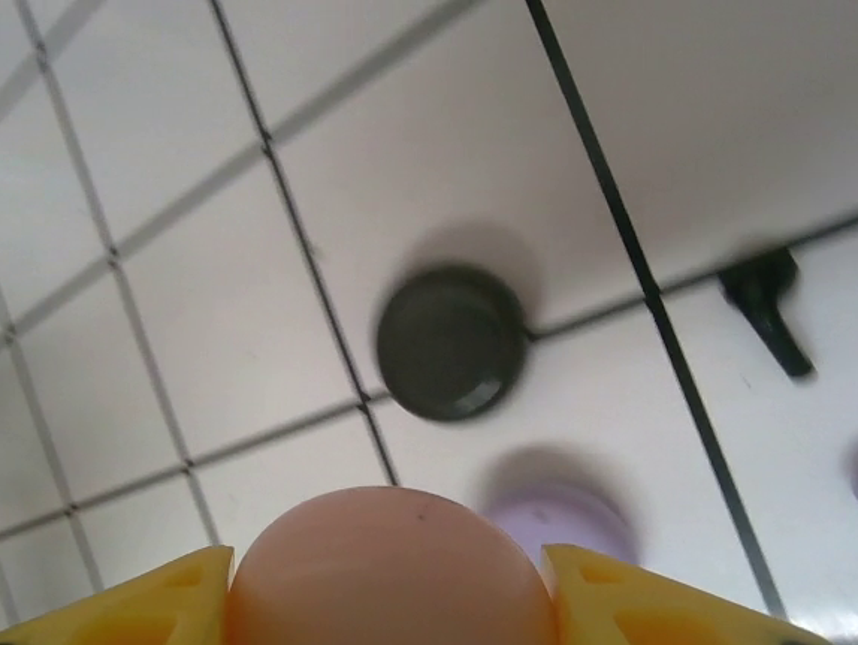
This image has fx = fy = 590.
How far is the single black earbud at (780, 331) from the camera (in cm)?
14.4
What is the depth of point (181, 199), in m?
0.239
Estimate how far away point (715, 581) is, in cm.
16.2
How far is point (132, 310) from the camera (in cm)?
26.4
